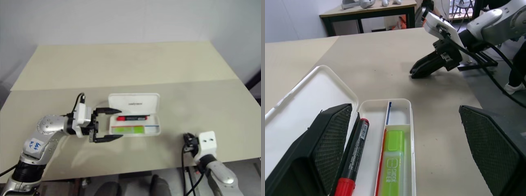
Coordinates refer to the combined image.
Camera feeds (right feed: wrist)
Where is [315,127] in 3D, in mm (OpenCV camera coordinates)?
(-34, 12, 69)

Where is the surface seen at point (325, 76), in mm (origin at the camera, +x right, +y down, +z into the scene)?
(-107, -34, 246)

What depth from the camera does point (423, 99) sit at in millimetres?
304

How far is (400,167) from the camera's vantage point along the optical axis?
0.629ft

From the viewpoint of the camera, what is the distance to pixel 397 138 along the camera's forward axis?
225 millimetres

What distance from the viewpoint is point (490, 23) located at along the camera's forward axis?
0.918 feet

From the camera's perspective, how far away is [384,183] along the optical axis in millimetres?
179

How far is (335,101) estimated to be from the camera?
246mm

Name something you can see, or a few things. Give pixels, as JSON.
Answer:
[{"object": "dark bench", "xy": [367, 12]}]

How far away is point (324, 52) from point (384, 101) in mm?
405

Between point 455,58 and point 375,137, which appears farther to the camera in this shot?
point 455,58

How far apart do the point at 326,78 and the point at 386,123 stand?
0.12 metres

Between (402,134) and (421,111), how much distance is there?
0.07 m

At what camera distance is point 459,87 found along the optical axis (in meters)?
0.32

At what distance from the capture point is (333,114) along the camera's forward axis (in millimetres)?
78

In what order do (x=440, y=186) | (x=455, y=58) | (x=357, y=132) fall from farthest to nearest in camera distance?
(x=455, y=58), (x=357, y=132), (x=440, y=186)

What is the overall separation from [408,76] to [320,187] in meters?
0.33

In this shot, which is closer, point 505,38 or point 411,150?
point 411,150
